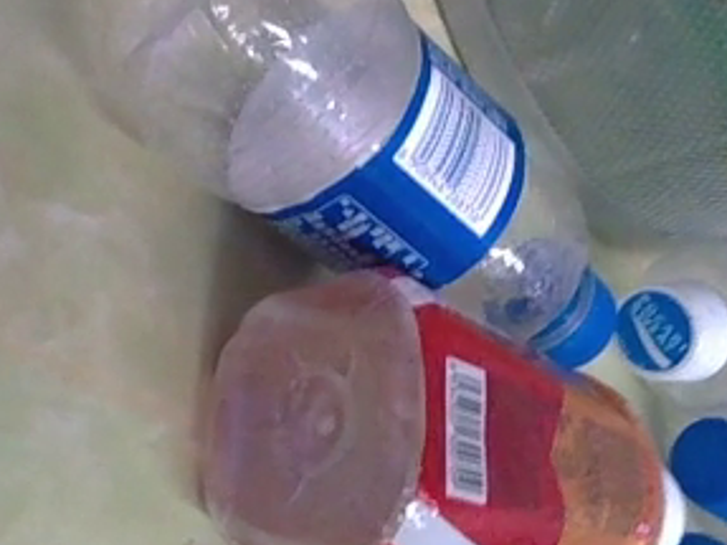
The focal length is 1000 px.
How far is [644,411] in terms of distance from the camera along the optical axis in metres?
0.37

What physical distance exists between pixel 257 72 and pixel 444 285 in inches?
2.81

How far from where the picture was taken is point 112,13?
0.716 ft

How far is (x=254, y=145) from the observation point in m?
0.20

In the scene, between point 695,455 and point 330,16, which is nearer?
point 330,16

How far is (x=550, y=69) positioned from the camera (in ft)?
1.05

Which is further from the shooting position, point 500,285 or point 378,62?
point 500,285

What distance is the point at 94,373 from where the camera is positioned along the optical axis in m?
0.20

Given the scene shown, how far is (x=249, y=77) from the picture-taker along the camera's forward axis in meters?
0.19

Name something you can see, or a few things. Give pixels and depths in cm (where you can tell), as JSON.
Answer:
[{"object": "clear bottle", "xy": [322, 105]}, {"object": "red-labelled bottle", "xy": [424, 447], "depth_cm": 18.3}]

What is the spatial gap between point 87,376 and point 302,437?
0.147 ft

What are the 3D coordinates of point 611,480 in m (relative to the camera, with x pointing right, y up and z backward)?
(0.052, -0.043, -0.228)

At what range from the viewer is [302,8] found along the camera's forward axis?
190mm

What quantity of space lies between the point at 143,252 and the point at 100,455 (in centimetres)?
4.5

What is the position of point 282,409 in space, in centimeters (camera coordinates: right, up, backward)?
(-1.7, -2.7, -20.5)

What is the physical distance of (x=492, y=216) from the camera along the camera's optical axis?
22.6cm

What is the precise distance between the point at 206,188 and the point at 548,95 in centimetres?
13.6

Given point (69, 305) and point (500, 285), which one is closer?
point (69, 305)
